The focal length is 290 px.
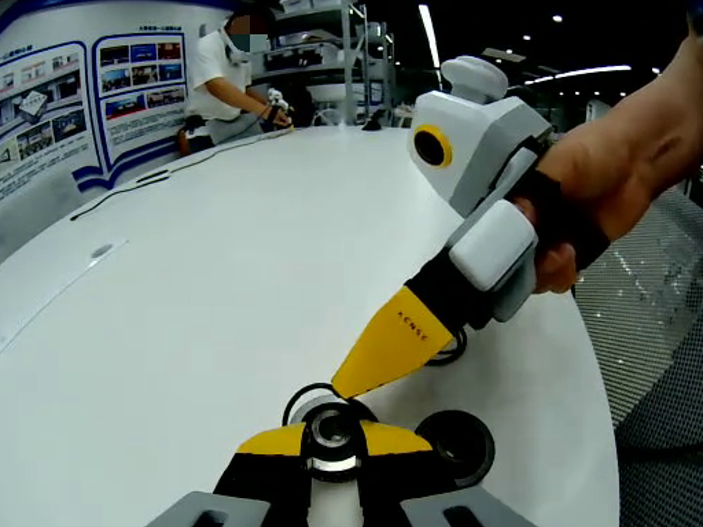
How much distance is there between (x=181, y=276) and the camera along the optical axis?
257 millimetres

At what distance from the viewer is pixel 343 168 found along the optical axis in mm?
603

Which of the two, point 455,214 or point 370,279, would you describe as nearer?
point 370,279

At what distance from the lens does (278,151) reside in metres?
0.85

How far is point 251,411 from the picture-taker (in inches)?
5.51

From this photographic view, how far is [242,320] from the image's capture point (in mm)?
204

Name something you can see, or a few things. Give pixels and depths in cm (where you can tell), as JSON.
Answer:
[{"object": "thin black rubber ring", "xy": [297, 398]}, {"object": "small metal wheel", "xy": [332, 430], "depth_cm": 12.1}]

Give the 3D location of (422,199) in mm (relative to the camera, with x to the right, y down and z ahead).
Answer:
(109, -99, 431)

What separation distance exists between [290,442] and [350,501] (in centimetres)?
5.4

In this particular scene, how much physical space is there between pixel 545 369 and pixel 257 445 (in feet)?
0.61

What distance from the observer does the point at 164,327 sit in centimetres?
19.5

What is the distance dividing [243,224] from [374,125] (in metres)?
1.23

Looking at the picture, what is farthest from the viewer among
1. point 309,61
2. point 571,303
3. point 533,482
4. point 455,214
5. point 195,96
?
point 309,61

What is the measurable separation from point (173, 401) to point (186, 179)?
0.68 metres

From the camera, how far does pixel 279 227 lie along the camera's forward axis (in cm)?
34.5

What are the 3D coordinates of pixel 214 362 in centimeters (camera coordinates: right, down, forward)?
(-9.0, 6.5, 16.8)

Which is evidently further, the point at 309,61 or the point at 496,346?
the point at 309,61

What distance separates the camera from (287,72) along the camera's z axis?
6.571 ft
